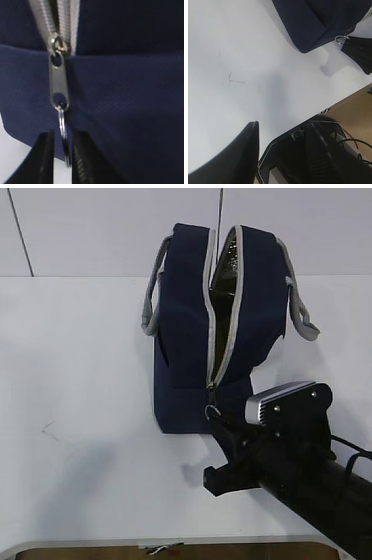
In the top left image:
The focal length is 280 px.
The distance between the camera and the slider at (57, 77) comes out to 12 cm.
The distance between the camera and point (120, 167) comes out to 14 cm.
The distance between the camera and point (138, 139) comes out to 13 cm.
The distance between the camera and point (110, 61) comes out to 11 cm.
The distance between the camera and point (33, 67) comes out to 12 cm.
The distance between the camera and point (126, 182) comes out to 8 cm.
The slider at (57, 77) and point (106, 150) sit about 5 cm from each other.
